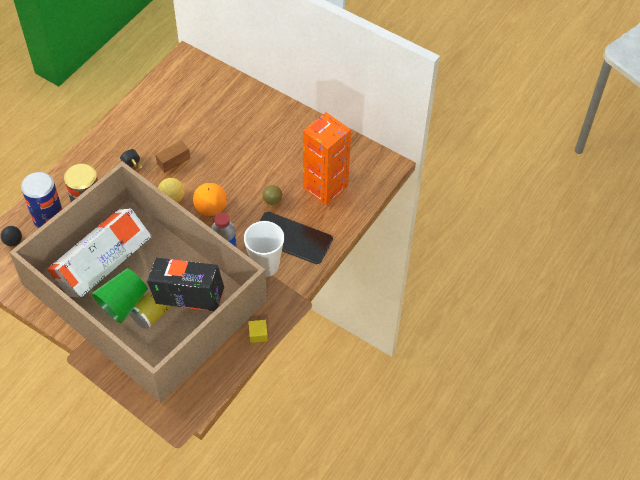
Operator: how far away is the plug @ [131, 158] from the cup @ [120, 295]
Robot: Around 1.3 feet
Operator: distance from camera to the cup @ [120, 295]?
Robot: Around 6.9 feet
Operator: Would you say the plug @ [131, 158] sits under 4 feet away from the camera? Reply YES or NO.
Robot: NO
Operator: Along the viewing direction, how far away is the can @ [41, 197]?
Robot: Around 7.2 feet
